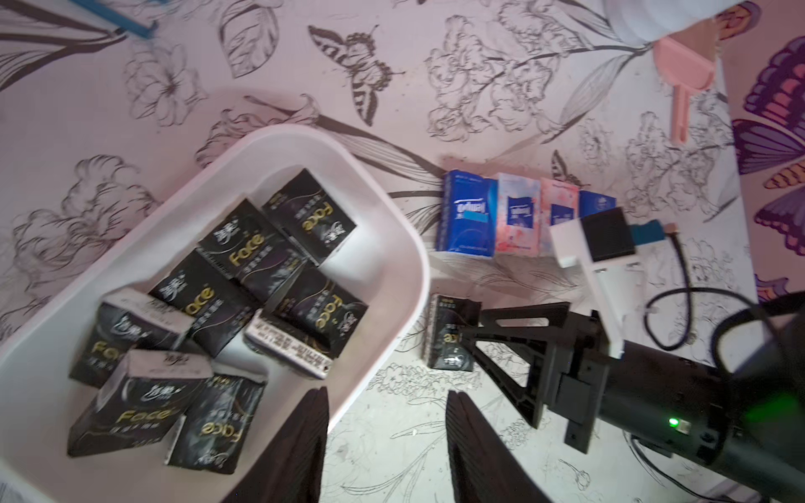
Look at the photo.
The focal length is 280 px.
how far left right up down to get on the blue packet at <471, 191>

In the wrist camera view, aligning the jaws with the blue packet at <471, 191> takes a move of 76 mm to the right and 13 mm up.

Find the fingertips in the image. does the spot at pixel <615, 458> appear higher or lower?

In the image, the spot at pixel <615, 458> appears lower than the fingertips.

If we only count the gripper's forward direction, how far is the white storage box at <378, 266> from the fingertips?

The approach-axis offset between the TCP and the white storage box at <378, 266> is 164 mm.

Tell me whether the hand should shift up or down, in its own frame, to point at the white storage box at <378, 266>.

In the gripper's frame, pointing straight at the white storage box at <378, 266> requires the gripper to move down.

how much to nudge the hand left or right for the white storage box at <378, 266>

For the fingers to line up with the white storage box at <378, 266>, the hand should shift 10 mm to the left.

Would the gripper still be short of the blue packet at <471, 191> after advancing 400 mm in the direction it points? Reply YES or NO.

NO

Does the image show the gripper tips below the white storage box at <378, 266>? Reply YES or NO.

YES.

